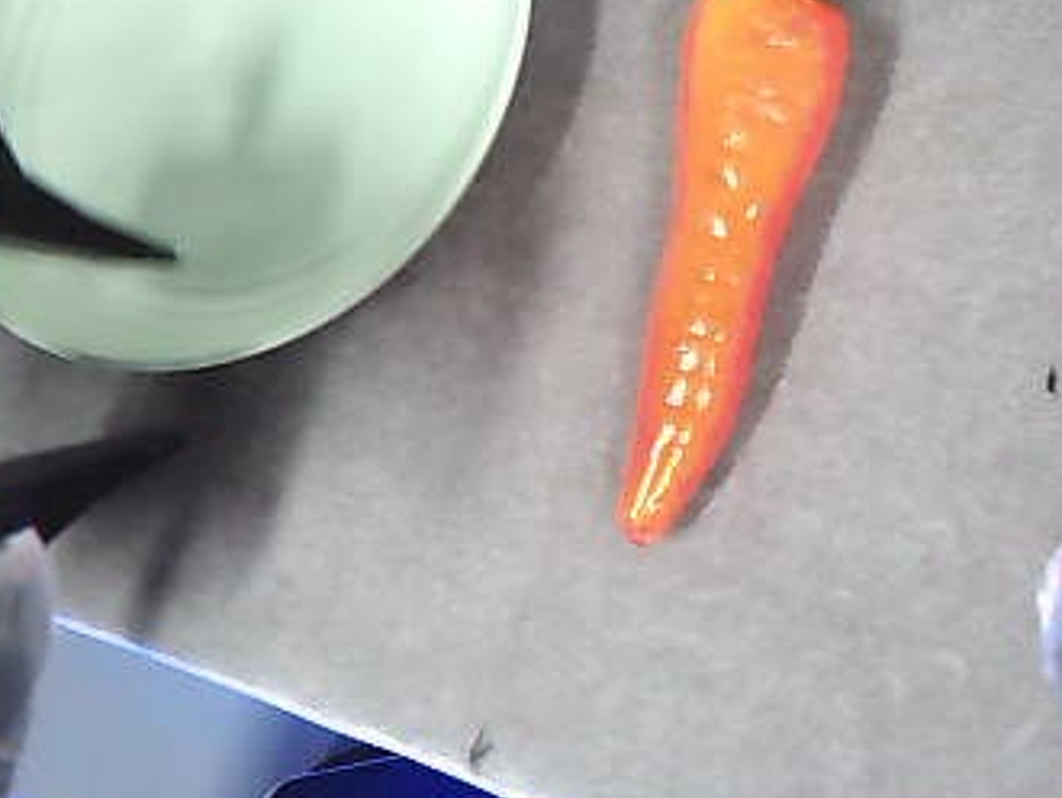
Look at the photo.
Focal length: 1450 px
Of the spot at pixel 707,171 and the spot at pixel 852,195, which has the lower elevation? The spot at pixel 852,195
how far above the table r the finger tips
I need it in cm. Approximately 22.1 cm
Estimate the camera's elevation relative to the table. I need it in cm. Approximately 35.0 cm
